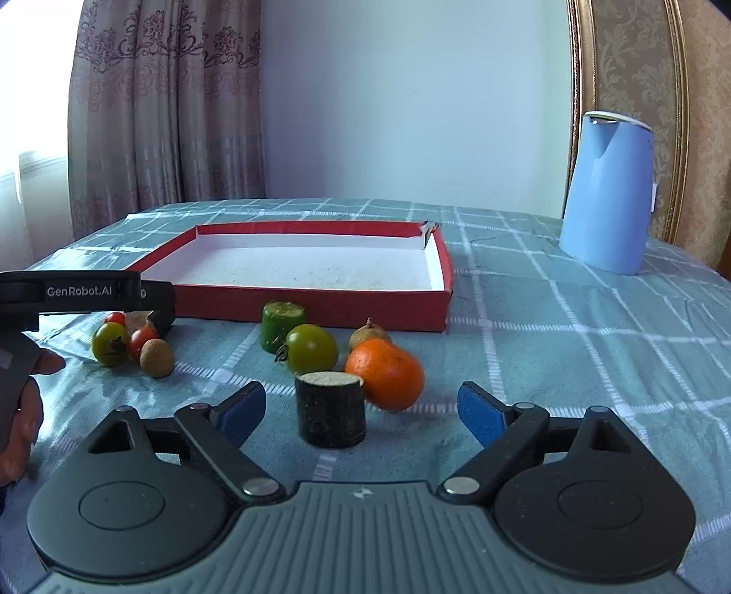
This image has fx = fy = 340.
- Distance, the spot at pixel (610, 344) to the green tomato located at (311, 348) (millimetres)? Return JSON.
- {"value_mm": 244}
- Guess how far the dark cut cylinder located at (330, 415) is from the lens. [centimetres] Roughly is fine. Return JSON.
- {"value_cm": 15}
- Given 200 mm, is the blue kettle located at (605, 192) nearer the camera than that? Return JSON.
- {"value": false}
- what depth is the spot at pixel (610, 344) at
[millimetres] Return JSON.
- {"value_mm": 232}
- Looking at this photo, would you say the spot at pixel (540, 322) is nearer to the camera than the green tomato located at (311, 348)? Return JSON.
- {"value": false}
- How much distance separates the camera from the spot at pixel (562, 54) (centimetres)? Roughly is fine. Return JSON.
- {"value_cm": 72}
